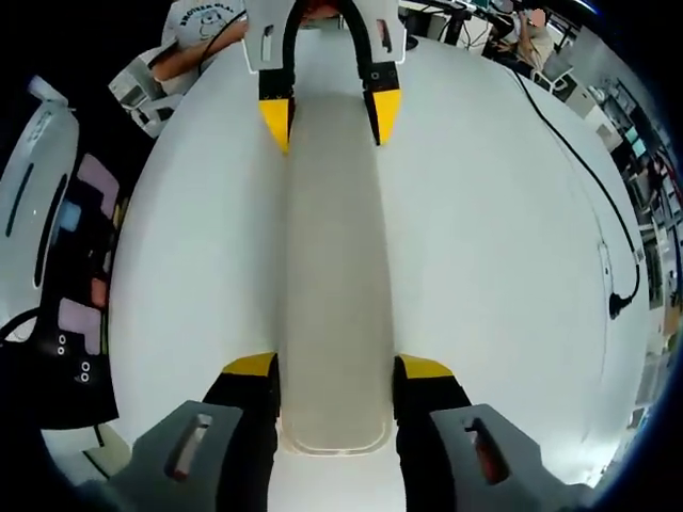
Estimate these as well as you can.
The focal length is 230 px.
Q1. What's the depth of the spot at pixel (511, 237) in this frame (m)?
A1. Estimated at 0.144 m.

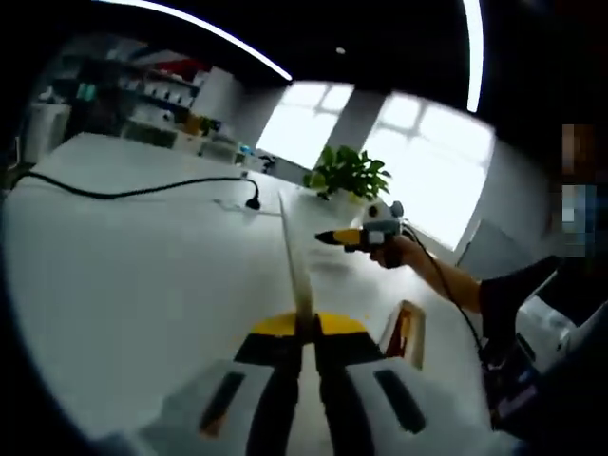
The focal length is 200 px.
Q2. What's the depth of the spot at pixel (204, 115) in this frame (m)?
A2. Estimated at 3.745 m.

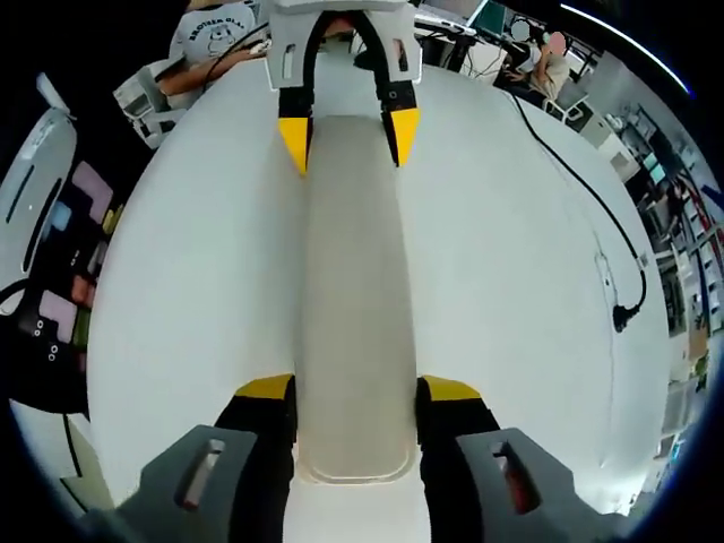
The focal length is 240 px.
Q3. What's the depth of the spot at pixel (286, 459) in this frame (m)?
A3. Estimated at 0.062 m.

